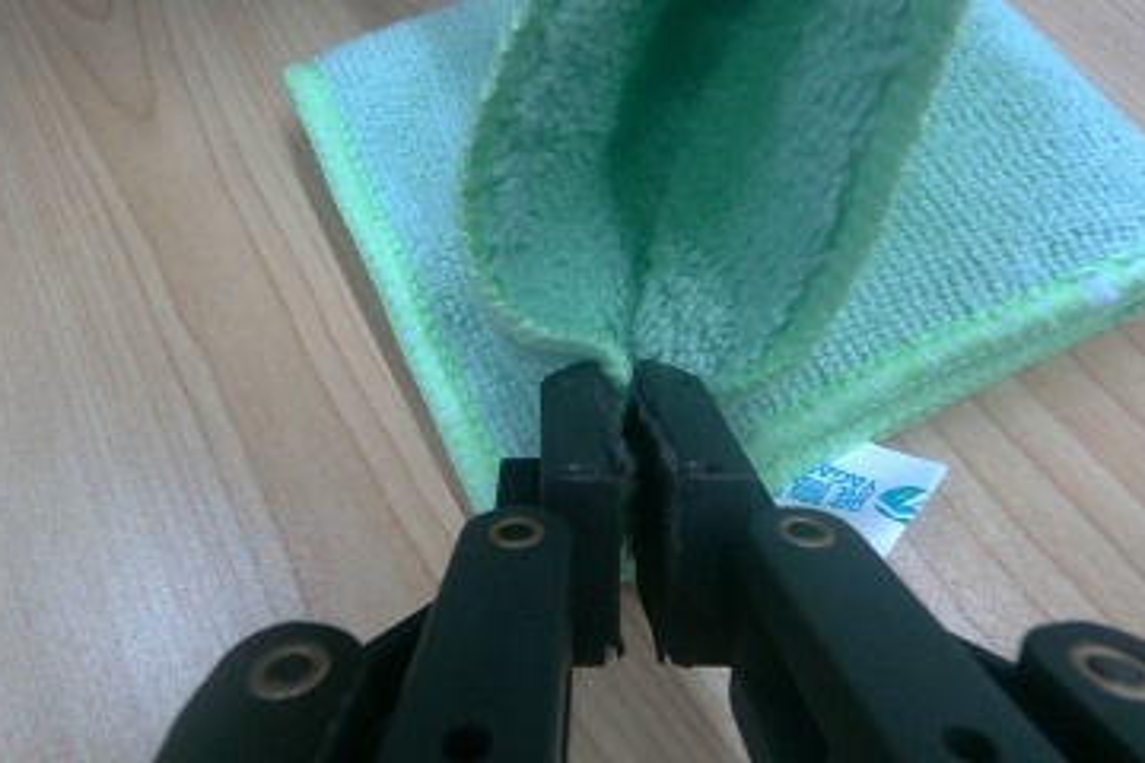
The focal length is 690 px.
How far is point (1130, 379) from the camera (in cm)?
11.7
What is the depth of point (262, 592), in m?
0.113
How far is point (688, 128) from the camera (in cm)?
9.8
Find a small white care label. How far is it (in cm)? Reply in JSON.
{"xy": [873, 488], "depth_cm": 9.3}
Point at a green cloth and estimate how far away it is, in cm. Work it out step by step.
Position in the image: (707, 189)
Edge pixels: (398, 339), (1052, 48)
Size in pixels = √((1052 − 398)² + (339 − 48)²) = 716 px
Physical size ≈ 10.4 cm
Depth = focal length × physical size / size in pixels = 690 × 10.4 / 716 = 10.0 cm
